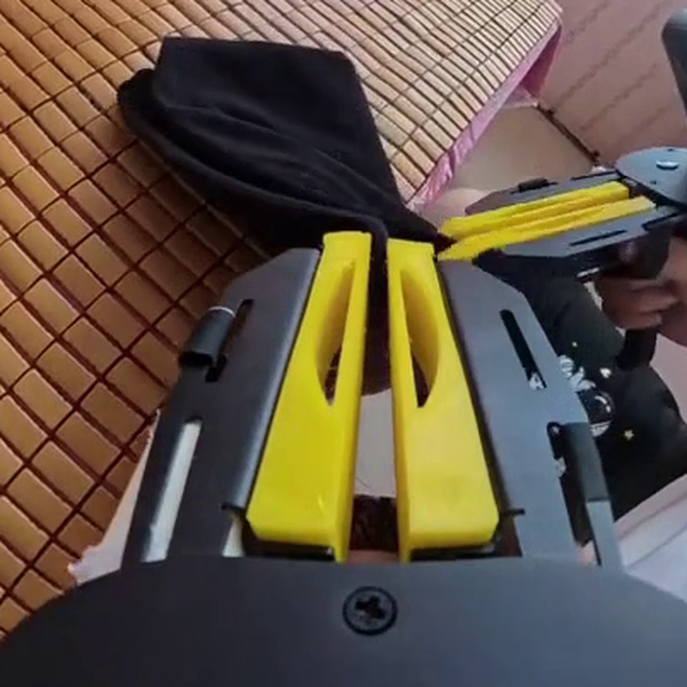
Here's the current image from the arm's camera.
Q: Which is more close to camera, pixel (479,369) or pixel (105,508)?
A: pixel (479,369)
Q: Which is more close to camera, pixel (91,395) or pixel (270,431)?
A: pixel (270,431)
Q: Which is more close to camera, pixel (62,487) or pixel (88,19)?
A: pixel (62,487)
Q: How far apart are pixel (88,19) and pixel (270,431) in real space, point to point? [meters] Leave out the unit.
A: 0.488
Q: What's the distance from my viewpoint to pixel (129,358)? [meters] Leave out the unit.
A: 0.319
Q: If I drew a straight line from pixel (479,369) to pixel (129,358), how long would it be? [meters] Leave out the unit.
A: 0.290
